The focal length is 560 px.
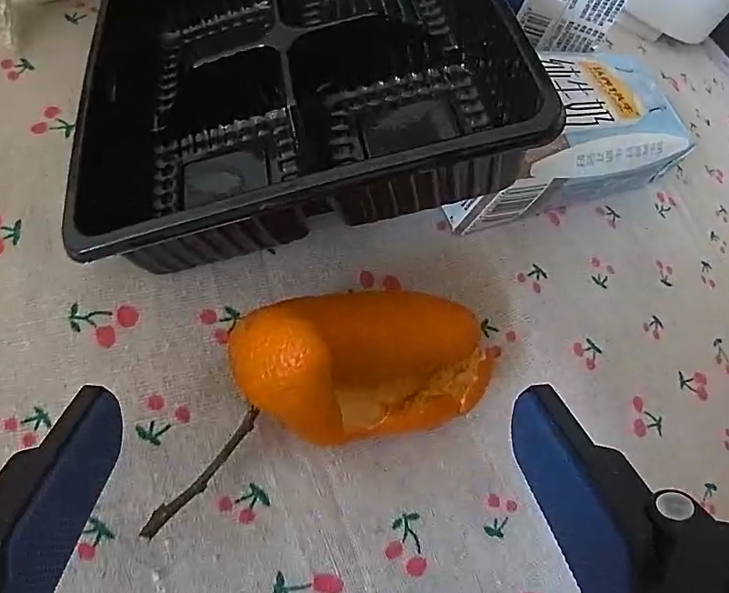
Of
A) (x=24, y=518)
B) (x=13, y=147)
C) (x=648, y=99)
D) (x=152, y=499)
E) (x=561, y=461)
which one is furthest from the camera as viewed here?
(x=648, y=99)

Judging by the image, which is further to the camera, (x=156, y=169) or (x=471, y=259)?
(x=471, y=259)

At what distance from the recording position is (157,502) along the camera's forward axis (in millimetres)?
117

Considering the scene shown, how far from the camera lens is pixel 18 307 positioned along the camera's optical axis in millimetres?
122

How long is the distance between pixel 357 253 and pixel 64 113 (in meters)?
0.10

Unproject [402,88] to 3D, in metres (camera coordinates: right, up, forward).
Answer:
(0.011, 0.056, 0.144)

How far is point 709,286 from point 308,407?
7.51 inches

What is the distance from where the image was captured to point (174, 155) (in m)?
0.15

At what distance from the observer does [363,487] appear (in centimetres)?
13.5

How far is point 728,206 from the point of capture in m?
0.25

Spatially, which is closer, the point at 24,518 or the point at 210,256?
the point at 24,518

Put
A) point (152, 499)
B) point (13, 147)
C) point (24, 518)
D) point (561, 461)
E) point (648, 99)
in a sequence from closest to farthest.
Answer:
point (24, 518) → point (561, 461) → point (152, 499) → point (13, 147) → point (648, 99)

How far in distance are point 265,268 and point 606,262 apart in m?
0.12

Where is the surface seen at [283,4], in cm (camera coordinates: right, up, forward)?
(-2.3, 8.5, 14.6)

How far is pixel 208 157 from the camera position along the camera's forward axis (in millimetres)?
149

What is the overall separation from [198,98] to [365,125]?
0.157 ft

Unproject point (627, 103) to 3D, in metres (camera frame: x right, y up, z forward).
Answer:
(0.096, 0.067, 0.176)

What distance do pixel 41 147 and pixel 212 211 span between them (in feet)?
0.25

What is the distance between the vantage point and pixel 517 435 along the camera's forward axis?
11.2 cm

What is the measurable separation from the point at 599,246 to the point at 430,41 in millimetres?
100

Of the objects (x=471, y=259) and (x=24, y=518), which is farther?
(x=471, y=259)

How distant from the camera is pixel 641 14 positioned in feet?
0.96

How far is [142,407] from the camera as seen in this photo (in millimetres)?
125
